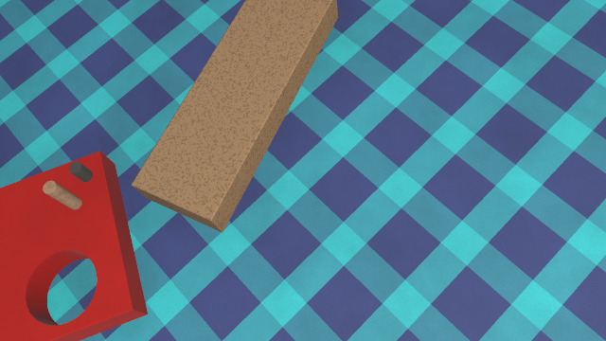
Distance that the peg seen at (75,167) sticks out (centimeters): 1.3
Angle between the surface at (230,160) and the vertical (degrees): 90
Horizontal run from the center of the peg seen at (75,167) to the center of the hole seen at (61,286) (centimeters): 6.8
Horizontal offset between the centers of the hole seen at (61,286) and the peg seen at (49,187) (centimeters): 5.0
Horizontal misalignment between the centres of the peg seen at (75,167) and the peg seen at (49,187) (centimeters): 1.8
